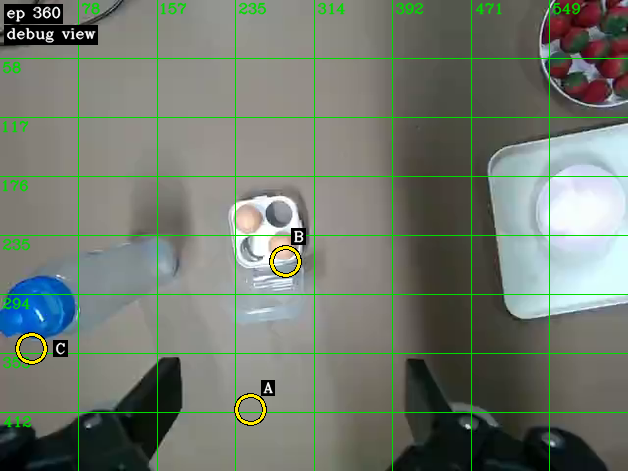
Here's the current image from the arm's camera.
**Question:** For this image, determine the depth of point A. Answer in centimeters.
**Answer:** 64.0 cm.

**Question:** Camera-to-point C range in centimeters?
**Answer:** 64.5 cm.

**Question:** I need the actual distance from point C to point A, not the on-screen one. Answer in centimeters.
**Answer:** 38.9 cm.

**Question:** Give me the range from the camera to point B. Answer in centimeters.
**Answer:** 56.9 cm.

